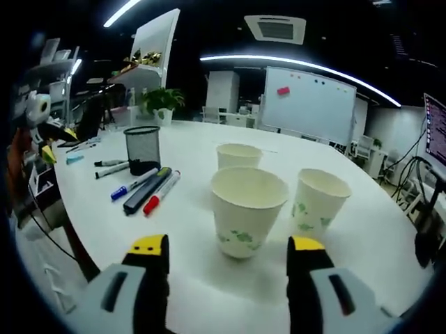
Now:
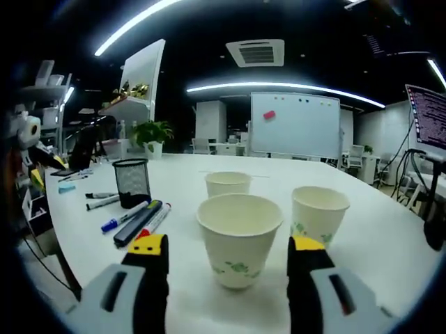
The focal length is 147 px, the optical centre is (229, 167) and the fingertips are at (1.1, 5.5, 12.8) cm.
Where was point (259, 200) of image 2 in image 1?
[268, 175]
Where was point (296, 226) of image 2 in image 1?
[298, 205]
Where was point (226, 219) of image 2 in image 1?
[235, 190]
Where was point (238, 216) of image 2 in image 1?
[247, 188]
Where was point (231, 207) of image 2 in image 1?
[241, 179]
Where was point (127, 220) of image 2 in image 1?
[136, 187]
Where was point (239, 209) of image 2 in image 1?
[248, 182]
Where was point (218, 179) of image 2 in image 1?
[229, 150]
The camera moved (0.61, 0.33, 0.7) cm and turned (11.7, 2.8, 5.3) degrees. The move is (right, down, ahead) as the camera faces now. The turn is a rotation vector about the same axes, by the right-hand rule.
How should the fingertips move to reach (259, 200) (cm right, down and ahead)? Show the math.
In image 1: (268, 175)
Lens distortion: small
Corrected for the turn = (268, 175) rotated by (-11.7, -2.8, -5.3) degrees = (263, 202)
Disparity in x = 263 - 259 = 4 px, too small to triangulate
Depth ≈ 14.2 cm
Right of the camera ≈ 3.0 cm
Down from the camera ≈ 3.3 cm
From the fingertips = (right, down, depth) - fingertips = (3.0, 3.3, 14.2) - (1.1, 5.5, 12.8) = (1.9, -2.2, 1.4) cm
Between the fingers? no
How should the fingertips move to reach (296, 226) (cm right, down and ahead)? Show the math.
In image 1: (298, 205)
Lens distortion: too large to triangulate
Depth ≈ 13.7 cm
Right of the camera ≈ 7.2 cm
Down from the camera ≈ 6.4 cm
From the fingertips = (right, down, depth) - fingertips = (7.2, 6.4, 13.7) - (1.1, 5.5, 12.8) = (6.1, 0.9, 0.9) cm
Between the fingers? no
